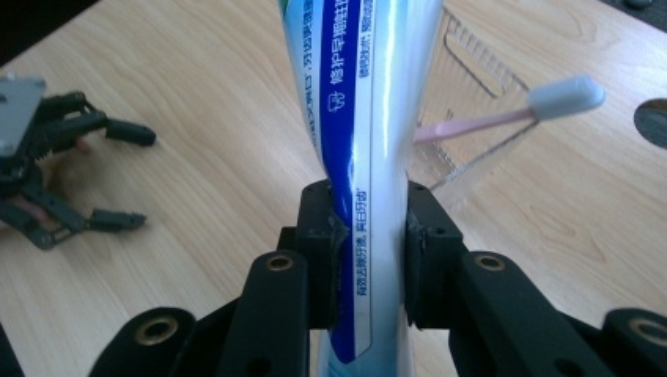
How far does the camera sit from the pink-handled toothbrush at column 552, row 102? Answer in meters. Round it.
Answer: Approx. 0.17 m.
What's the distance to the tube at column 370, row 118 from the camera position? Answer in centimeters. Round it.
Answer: Approx. 8 cm.
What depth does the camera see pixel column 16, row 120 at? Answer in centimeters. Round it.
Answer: Approx. 25 cm.
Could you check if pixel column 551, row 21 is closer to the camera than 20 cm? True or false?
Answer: False.
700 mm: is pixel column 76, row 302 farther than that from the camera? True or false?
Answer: False.
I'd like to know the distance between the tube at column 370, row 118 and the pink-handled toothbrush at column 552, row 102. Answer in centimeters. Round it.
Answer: Approx. 14 cm.
